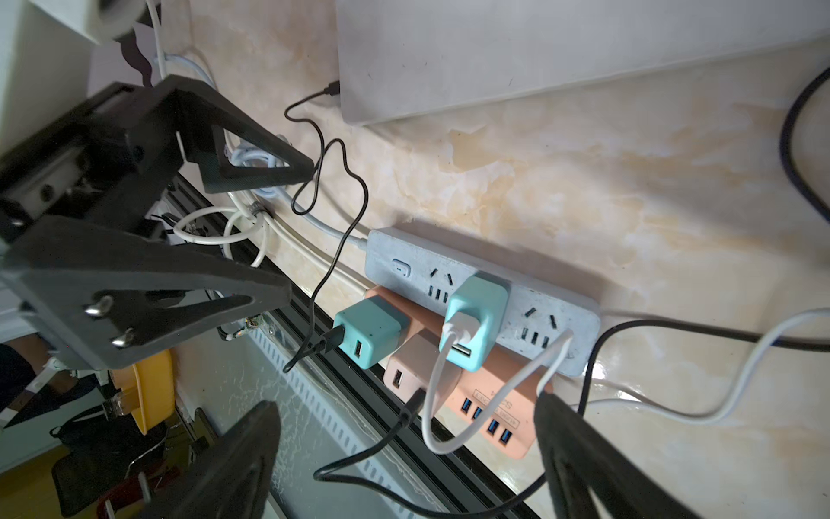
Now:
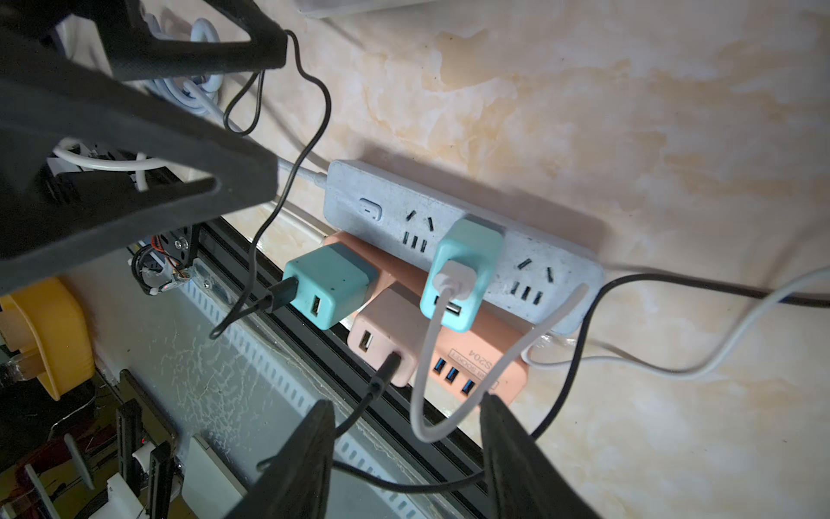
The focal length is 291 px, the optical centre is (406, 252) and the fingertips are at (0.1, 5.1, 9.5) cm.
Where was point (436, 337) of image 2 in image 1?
[458, 376]
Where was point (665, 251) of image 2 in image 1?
[660, 299]
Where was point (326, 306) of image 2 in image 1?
[366, 349]
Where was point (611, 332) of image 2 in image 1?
[624, 375]
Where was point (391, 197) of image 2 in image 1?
[417, 258]
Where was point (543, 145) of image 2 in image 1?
[540, 211]
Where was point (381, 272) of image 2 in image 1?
[412, 320]
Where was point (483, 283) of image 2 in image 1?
[487, 330]
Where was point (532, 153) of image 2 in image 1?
[532, 218]
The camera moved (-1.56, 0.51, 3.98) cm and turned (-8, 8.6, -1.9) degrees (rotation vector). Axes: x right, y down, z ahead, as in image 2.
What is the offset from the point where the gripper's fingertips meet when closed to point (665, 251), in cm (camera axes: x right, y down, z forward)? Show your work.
In image 1: (660, 299)
Lens distortion: small
With the camera's turn undone = (660, 299) rotated by (8, -8.6, 1.9) degrees = (588, 262)
Disparity in x = 588 − 665 = -77 px
Pixels from centre = 588 − 406 = 182 px
Depth = (focal length × move right − pixels from centre × move ahead) ÷ disparity = (291 × (-1.56) − 182 × 3.98) ÷ (-77) = (-453.96 − 724.36) ÷ (-77) = -1178.32 ÷ (-77) = 15.3 cm
Right of the camera = (x − centre x) × depth ÷ focal length = (665 − 406) × 15.3 ÷ 291 = 13.6 cm
Down from the camera = (y − centre y) × depth ÷ focal length = (251 − 252) × 15.3 ÷ 291 = -0.1 cm
Offset = (right, down, depth) − fingertips = (13.6, -0.1, 15.3) − (0.1, 5.1, 9.5) = (13.5, -5.2, 5.8) cm
Is that point where the fingertips would close? no
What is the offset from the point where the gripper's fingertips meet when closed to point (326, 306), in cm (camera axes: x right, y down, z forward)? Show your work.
In image 1: (366, 349)
Lens distortion: small
With the camera's turn undone = (366, 349) rotated by (8, -8.6, 1.9) degrees = (320, 306)
Disparity in x = 320 − 326 = -6 px, too small to triangulate
Depth ≈ 16.5 cm
Right of the camera ≈ -4.5 cm
Down from the camera ≈ 2.9 cm
Offset = (right, down, depth) − fingertips = (-4.5, 2.9, 16.5) − (0.1, 5.1, 9.5) = (-4.6, -2.2, 7.0) cm
Is that point where the fingertips would close? no
